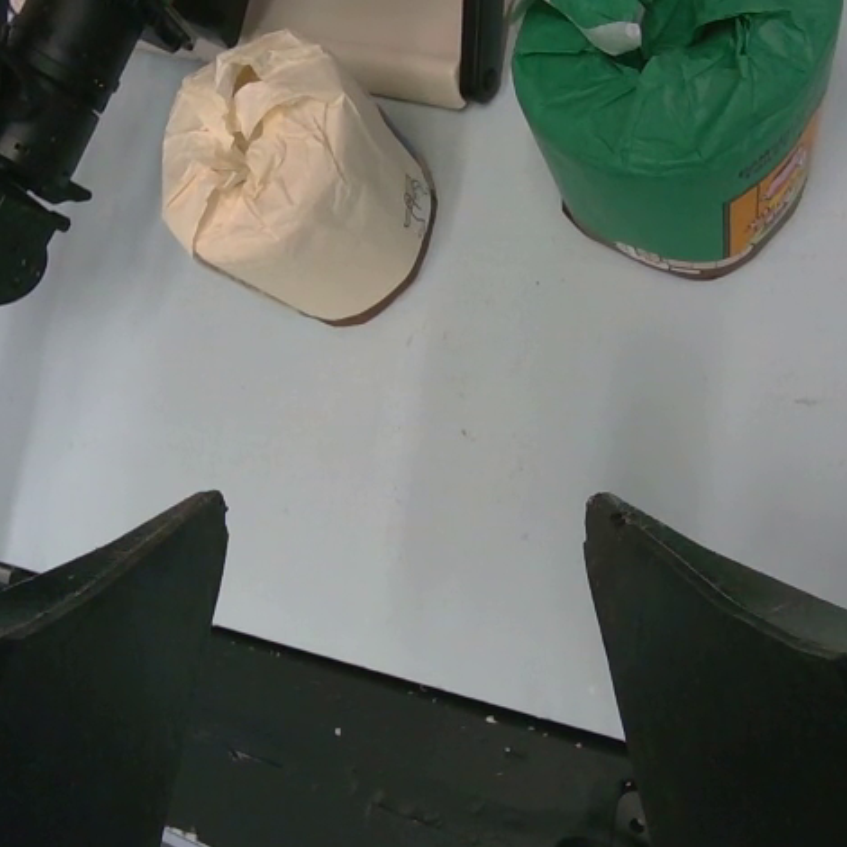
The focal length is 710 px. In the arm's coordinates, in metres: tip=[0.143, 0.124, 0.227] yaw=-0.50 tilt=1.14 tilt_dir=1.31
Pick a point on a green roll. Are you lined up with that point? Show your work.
Green roll: pixel (678, 141)
Going straight down, the gripper lands at: (615, 541)
Offset right in the picture ≈ 0.053 m
Offset up in the picture ≈ 0.128 m
Picture right, in the arm's axes = (cos(yaw), sin(yaw)) = (cos(-0.50), sin(-0.50)) = (0.878, -0.479)
Picture up, in the arm's axes = (-sin(yaw), cos(yaw)) = (0.479, 0.878)
Move = offset right * picture right + offset up * picture up = 0.053 * (0.878, -0.479) + 0.128 * (0.479, 0.878) = (0.108, 0.087) m
Target = tip + move = (0.143, 0.124) + (0.108, 0.087) = (0.251, 0.211) m
Distance to move = sqrt(0.108^2 + 0.087^2) = 0.139 m
Lined up (within 0.02 m)? 0.139 >= 0.02, so no
